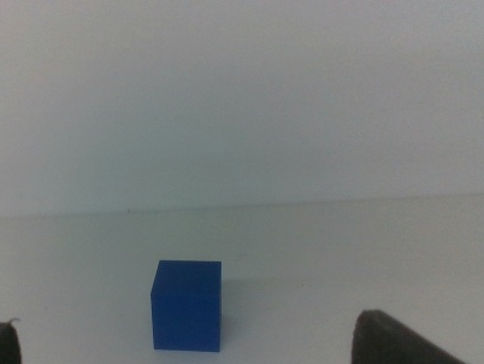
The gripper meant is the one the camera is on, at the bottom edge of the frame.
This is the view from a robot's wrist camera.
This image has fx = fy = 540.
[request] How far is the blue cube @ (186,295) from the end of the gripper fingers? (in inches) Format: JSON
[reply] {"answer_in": 10.8}
